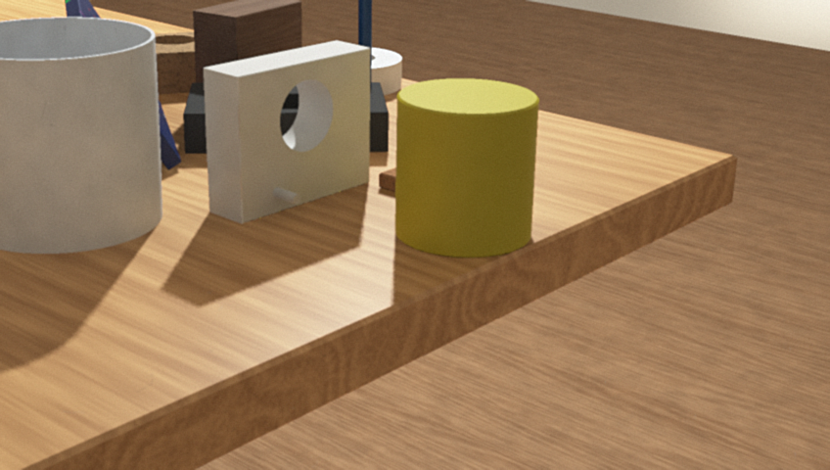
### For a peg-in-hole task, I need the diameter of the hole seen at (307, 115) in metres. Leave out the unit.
0.035

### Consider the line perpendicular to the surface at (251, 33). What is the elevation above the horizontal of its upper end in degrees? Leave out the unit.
0

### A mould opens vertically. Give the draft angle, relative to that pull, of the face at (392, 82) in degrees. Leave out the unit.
0

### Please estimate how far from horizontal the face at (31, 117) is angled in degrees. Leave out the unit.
90

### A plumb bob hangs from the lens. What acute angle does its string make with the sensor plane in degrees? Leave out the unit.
21

